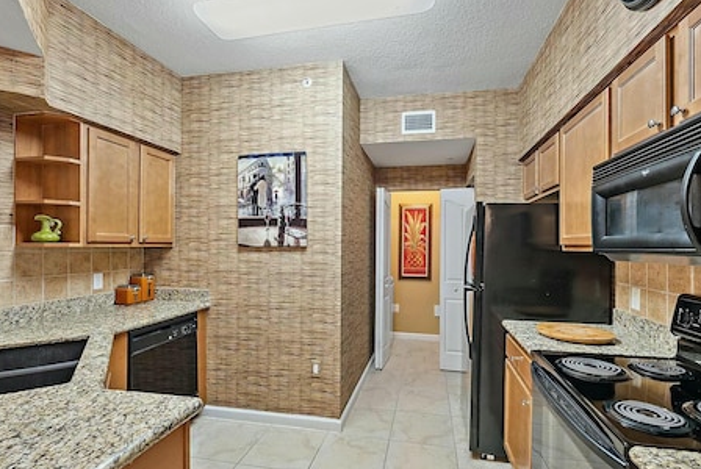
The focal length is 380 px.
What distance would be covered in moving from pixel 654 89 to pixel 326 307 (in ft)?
7.16

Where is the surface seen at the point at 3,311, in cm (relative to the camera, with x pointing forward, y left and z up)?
(216, 193, -44)

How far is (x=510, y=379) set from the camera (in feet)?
6.74

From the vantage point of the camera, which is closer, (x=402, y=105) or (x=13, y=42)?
(x=13, y=42)

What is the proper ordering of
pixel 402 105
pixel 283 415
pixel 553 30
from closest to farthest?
1. pixel 553 30
2. pixel 283 415
3. pixel 402 105

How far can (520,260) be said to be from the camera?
226 centimetres

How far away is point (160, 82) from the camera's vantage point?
2.94m

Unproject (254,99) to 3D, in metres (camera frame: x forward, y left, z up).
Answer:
(2.98, 0.72, 1.02)

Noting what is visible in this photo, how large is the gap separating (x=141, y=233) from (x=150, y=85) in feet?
3.52

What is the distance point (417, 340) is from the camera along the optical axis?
17.2 feet

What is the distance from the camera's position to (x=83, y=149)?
2.36 metres

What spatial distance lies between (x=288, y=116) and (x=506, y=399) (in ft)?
7.90

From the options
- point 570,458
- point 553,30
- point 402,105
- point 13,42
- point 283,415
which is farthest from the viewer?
point 402,105

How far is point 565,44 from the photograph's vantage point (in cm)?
214

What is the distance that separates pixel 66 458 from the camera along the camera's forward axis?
2.54ft

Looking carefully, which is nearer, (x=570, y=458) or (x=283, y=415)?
(x=570, y=458)

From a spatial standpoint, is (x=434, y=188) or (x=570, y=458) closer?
(x=570, y=458)

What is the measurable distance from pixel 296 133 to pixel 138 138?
1.09 meters

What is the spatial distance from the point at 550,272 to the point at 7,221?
126 inches

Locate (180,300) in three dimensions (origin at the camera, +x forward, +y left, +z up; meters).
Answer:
(3.01, 1.33, -0.53)

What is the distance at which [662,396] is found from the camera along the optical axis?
1.12 meters

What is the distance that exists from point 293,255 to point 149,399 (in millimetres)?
1810

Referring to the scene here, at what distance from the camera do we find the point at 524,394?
70.2 inches
